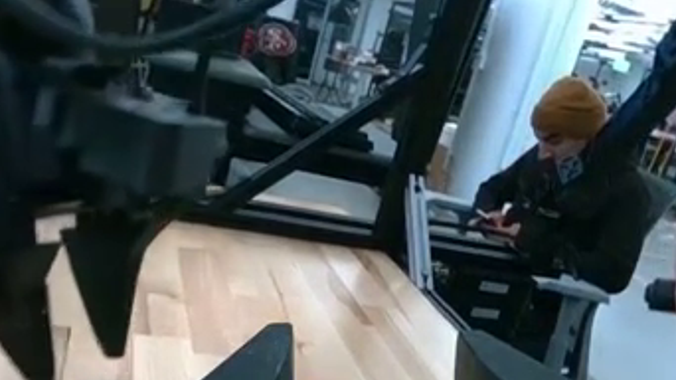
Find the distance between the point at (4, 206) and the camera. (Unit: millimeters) 246
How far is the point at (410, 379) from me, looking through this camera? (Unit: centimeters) 53.2
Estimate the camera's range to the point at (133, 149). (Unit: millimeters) 236
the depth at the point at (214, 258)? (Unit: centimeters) 66.8
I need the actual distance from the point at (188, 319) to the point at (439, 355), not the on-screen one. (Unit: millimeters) 233
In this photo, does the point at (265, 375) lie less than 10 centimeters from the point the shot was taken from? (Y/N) Y
